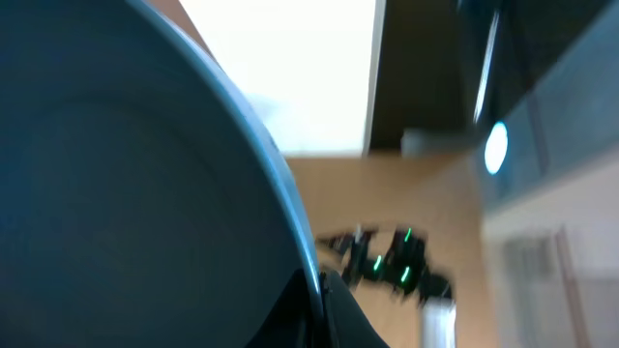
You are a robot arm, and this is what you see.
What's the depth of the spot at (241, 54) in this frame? Around 705 mm
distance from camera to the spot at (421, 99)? Around 1642 mm
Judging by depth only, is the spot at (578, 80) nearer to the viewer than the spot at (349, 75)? Nope
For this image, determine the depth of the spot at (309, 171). Around 1270 mm
